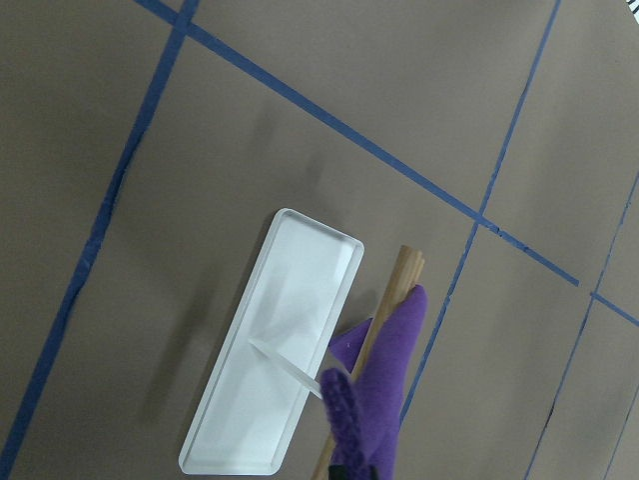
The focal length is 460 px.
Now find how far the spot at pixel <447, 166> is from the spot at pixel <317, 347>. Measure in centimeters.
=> 25cm
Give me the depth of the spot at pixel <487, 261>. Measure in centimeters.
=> 61cm
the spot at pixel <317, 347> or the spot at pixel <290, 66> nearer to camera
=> the spot at pixel <290, 66>
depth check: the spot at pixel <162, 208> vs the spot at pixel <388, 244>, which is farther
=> the spot at pixel <388, 244>
